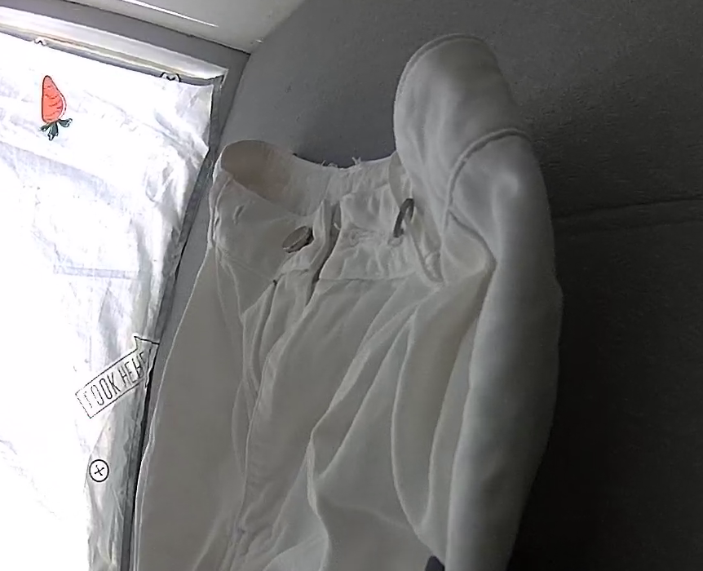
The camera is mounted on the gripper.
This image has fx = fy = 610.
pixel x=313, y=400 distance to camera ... 23.3 centimetres
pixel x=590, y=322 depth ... 14.4 centimetres
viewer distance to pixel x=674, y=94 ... 14.0 centimetres
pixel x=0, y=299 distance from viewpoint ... 63.0 centimetres
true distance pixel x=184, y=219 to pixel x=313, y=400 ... 51.5 centimetres
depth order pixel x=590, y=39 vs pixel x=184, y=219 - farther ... pixel x=184, y=219
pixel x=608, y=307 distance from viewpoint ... 14.1 centimetres
